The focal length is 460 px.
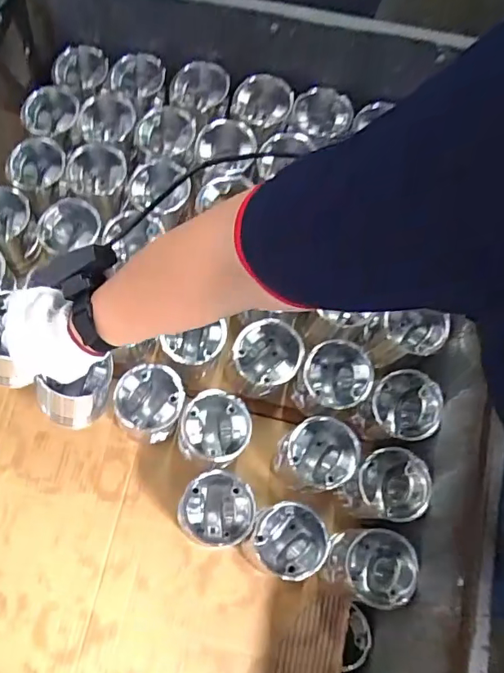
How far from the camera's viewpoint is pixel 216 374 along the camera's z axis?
71.3cm

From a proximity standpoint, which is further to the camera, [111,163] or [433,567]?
[111,163]

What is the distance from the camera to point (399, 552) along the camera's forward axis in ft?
1.977

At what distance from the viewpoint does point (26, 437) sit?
2.010 feet

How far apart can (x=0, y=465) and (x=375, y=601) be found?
0.529 meters

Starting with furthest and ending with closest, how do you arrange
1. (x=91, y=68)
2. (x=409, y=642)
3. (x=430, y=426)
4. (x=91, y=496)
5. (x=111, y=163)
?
(x=91, y=68)
(x=111, y=163)
(x=430, y=426)
(x=91, y=496)
(x=409, y=642)

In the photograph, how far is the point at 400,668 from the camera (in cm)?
52.9

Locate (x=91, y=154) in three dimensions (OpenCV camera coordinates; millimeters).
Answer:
(-264, -270, 763)

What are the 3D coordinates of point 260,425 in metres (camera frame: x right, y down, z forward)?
(0.004, 0.148, 0.716)

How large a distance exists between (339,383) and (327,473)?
13.2cm

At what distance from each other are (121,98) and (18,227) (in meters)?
0.277

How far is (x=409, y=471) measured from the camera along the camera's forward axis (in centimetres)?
64.8

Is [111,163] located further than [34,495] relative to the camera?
Yes

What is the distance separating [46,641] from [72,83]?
901mm

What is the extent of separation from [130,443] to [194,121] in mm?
518

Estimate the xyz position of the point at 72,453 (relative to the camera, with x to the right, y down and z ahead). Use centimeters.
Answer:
(-26.4, 17.4, 61.4)

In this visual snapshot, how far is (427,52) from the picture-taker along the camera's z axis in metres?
0.829

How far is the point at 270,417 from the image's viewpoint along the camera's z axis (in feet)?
2.365

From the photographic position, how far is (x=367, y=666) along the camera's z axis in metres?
0.605

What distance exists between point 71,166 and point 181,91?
0.239 m

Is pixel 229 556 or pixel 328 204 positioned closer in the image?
pixel 328 204

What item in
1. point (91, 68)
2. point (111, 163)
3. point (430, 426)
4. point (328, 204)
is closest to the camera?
point (328, 204)

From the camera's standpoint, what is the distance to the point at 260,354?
70.9cm
